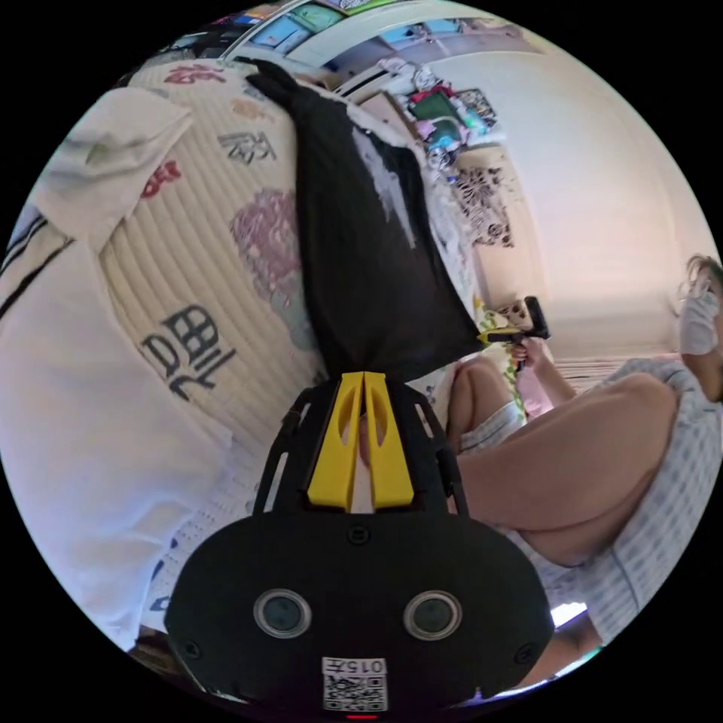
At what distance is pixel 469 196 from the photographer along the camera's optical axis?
102.7 centimetres

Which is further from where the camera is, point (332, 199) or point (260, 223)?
point (332, 199)

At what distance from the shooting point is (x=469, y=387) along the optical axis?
573 mm

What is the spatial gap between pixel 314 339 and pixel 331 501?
0.174 meters

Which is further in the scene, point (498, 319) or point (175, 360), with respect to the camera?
point (498, 319)

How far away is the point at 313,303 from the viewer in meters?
0.206

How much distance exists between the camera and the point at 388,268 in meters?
0.325

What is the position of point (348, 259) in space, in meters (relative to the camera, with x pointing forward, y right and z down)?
(0.250, -0.022, -0.141)

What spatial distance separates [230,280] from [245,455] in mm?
145

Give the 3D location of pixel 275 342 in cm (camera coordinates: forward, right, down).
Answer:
(17.8, -8.1, -2.4)

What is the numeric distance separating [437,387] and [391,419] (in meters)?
0.426

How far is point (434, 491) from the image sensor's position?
6.1 centimetres

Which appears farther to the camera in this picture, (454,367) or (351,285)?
(454,367)

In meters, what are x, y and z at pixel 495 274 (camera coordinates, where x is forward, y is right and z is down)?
(1.543, 1.149, -0.836)

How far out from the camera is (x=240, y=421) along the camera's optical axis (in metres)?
0.149

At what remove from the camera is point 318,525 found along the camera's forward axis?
0.047 meters

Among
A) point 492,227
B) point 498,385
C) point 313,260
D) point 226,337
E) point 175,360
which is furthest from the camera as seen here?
point 492,227

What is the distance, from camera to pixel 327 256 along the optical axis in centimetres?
22.3

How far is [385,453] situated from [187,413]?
14.1cm

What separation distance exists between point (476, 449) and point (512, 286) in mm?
1782

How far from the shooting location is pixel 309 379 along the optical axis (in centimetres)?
20.5

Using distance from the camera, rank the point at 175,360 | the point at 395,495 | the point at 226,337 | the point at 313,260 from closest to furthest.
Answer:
the point at 395,495
the point at 175,360
the point at 226,337
the point at 313,260

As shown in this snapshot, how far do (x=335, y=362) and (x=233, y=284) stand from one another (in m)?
0.127
